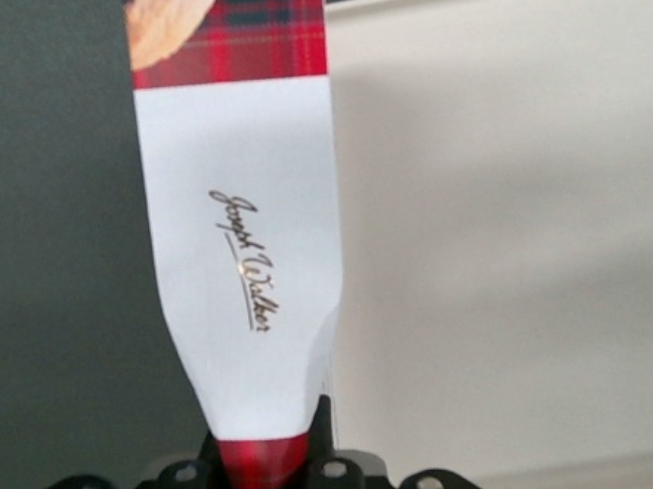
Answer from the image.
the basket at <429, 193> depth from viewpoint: not in the image
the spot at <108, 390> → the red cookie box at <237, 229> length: 0.233 metres
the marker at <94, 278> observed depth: no marker visible
